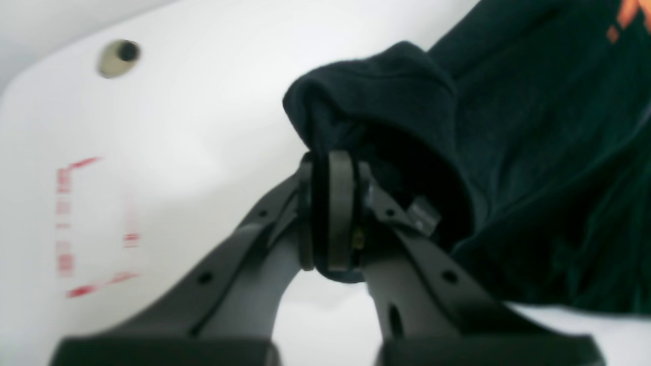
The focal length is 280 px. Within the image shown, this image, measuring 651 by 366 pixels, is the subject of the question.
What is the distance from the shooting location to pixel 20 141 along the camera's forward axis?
1.209 feet

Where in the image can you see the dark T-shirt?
(534, 152)

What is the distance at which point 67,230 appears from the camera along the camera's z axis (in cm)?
30.4

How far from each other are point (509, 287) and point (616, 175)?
4.81 inches

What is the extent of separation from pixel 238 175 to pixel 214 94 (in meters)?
0.123

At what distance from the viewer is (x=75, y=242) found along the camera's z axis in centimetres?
29.7

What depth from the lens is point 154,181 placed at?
309mm

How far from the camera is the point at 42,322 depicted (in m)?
0.271

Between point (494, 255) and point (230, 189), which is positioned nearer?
point (494, 255)

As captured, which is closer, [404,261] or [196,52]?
[404,261]

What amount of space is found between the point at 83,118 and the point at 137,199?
0.545 ft

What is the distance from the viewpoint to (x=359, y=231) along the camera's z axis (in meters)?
0.100

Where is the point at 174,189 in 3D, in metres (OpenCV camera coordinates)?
(-0.171, 0.004, 0.302)

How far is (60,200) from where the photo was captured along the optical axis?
32.1 centimetres

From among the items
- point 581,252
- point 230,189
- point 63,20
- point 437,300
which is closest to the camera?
point 437,300

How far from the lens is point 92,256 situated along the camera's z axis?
11.33 inches

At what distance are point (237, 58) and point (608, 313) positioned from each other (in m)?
0.439

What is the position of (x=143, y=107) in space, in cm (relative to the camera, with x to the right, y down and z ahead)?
(-24.2, -10.1, 35.3)
